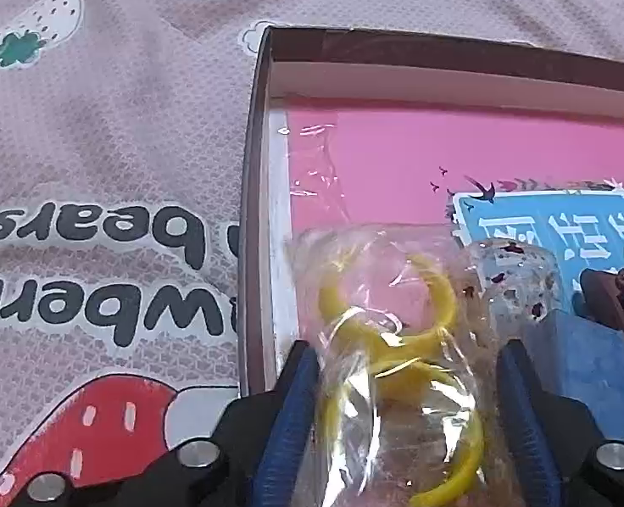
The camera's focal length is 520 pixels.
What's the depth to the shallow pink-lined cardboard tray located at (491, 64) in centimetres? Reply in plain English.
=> 23 centimeters, roughly.
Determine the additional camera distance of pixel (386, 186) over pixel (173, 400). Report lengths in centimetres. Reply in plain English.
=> By about 6 centimeters.
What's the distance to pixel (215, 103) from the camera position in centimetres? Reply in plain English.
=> Close to 23 centimeters.
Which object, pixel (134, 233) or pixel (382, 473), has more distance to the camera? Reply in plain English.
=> It's pixel (134, 233).
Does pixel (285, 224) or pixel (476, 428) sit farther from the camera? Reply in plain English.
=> Pixel (285, 224) is farther.
